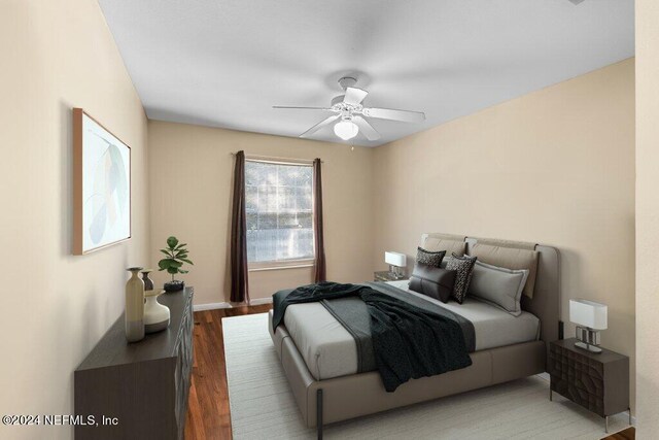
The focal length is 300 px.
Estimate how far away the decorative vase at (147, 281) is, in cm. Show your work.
Edge pixels: (146, 269), (149, 290)
Actual span ≈ 15.6 cm
Apparent span = √((149 − 146)² + (290 − 269)²) = 21 px
Depth = focal length × actual span ÷ apparent span = 300 × 15.6 ÷ 21 = 222.9 cm
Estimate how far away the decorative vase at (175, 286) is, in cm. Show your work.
Edge pixels: (163, 287), (184, 285)
Actual span ≈ 20.8 cm
Apparent span = √((184 − 163)² + (287 − 285)²) = 21 px
Depth = focal length × actual span ÷ apparent span = 300 × 20.8 ÷ 21 = 297.1 cm
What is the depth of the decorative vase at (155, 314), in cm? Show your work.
Edge pixels: (157, 289), (157, 332)
Actual span ≈ 26.9 cm
Apparent span = 332 − 289 = 43 px
Depth = focal length × actual span ÷ apparent span = 300 × 26.9 ÷ 43 = 187.7 cm
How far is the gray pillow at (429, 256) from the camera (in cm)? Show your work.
Edge pixels: (416, 255), (443, 259)
Actual span ≈ 31.4 cm
Apparent span = √((443 − 416)² + (259 − 255)²) = 27 px
Depth = focal length × actual span ÷ apparent span = 300 × 31.4 ÷ 27 = 348.9 cm
